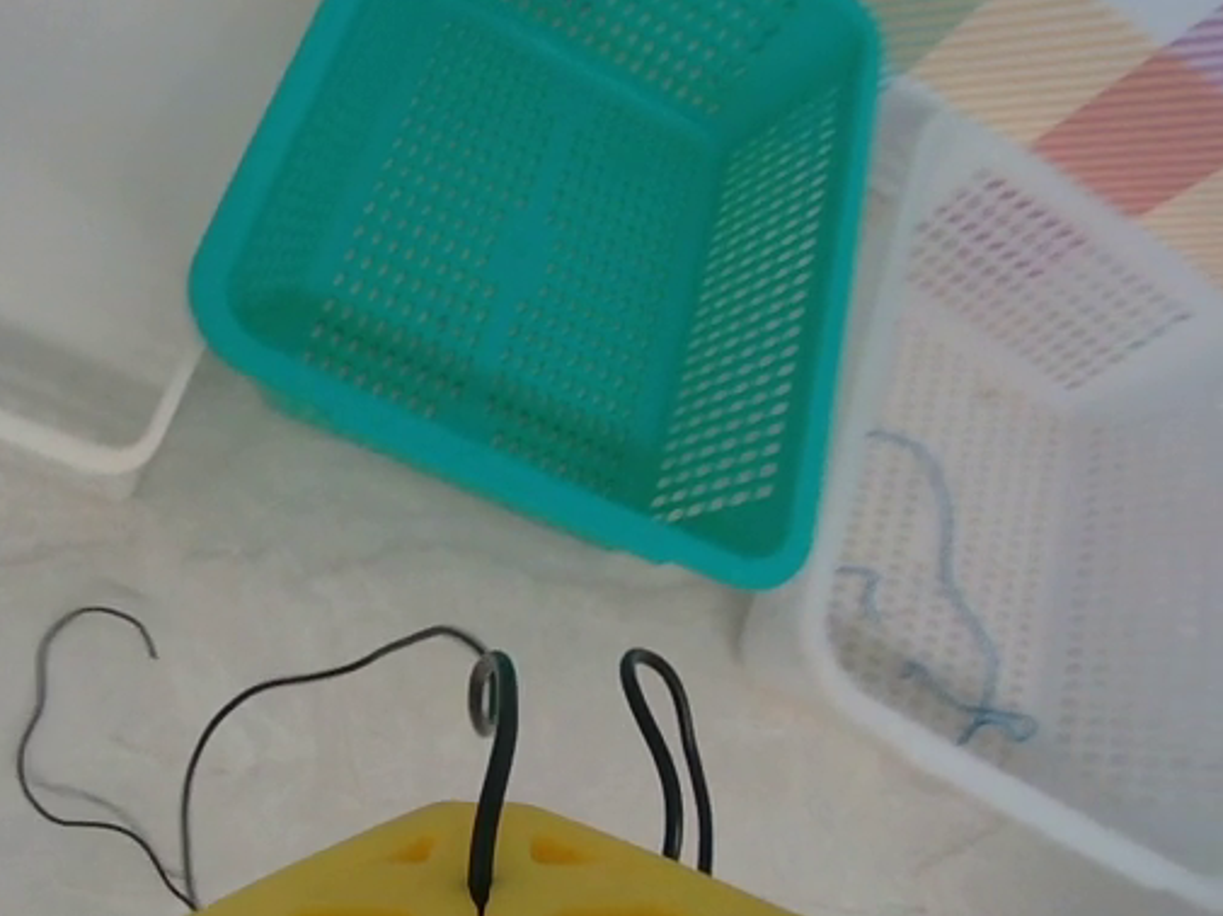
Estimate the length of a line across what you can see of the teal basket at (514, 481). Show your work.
Physical size ≈ 26.0 cm
Opposite edges: (286, 73), (846, 303)
Apparent size = √((846 − 286)² + (303 − 73)²) = 605 px
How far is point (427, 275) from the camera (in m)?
0.475
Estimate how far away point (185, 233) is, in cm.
43.7
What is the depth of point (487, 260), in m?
0.491
